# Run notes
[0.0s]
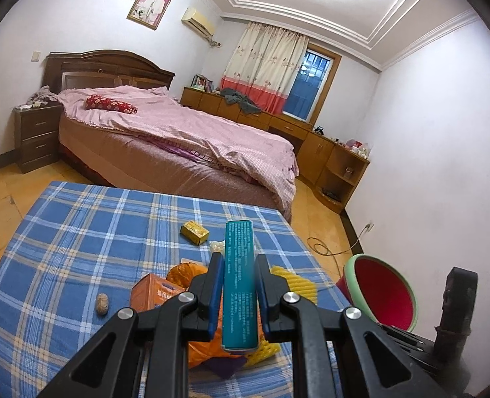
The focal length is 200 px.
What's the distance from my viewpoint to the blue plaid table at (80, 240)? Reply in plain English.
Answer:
Close to 219 millimetres.
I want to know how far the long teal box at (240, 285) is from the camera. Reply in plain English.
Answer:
The camera is 96 millimetres from the long teal box at (240, 285).
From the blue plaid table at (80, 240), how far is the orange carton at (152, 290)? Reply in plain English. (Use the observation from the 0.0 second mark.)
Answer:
Roughly 171 millimetres.
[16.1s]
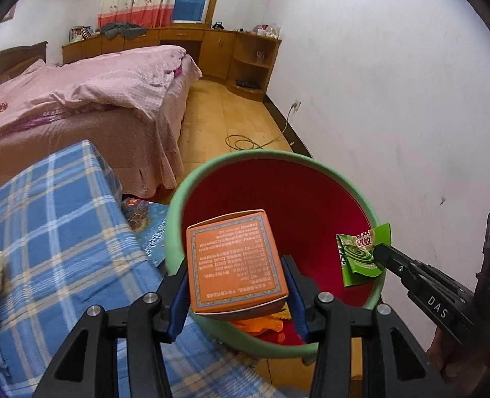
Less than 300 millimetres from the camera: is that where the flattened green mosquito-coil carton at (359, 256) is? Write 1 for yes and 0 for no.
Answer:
1
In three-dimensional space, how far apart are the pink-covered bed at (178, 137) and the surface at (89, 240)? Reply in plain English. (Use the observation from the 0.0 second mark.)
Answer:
Looks like 857 millimetres.
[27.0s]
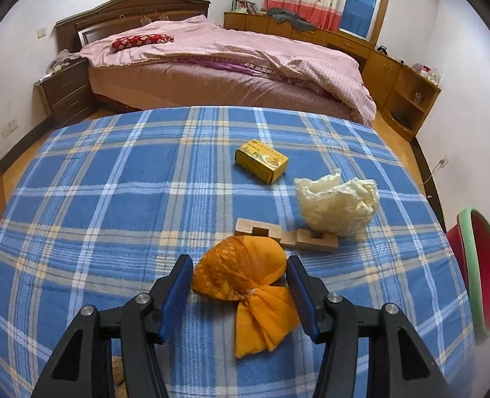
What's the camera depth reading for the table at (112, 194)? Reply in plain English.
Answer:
Roughly 150 millimetres from the viewpoint.
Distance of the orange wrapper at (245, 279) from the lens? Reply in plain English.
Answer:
Around 104 millimetres.
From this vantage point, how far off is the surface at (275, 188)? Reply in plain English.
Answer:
It's about 174 millimetres away.
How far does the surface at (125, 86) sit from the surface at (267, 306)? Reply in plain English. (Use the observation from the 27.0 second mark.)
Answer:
It's about 1365 millimetres.
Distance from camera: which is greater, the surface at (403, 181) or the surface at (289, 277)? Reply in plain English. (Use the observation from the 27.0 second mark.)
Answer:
The more distant is the surface at (403, 181).
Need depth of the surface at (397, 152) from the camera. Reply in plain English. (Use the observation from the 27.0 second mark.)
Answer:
I'd estimate 1485 millimetres.
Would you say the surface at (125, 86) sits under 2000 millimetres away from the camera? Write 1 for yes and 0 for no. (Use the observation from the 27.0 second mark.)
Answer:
1
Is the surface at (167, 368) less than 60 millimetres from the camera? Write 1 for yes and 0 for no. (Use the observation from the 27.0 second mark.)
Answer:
0
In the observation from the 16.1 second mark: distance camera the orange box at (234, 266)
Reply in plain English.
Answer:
Its depth is about 88 millimetres.
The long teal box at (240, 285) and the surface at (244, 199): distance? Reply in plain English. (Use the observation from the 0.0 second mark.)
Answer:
Approximately 814 millimetres.
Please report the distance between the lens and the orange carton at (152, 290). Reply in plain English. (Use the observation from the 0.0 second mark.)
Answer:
The camera is 158 millimetres from the orange carton at (152, 290).
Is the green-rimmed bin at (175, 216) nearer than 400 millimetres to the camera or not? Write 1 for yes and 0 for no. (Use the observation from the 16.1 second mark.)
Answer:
1
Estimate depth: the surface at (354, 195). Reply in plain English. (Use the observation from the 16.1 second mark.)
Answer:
I'd say 245 millimetres.
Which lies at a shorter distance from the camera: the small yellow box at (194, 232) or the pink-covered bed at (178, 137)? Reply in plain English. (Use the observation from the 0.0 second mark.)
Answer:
Pretty sure it's the small yellow box.
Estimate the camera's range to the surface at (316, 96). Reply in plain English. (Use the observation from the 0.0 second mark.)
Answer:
3124 millimetres from the camera.
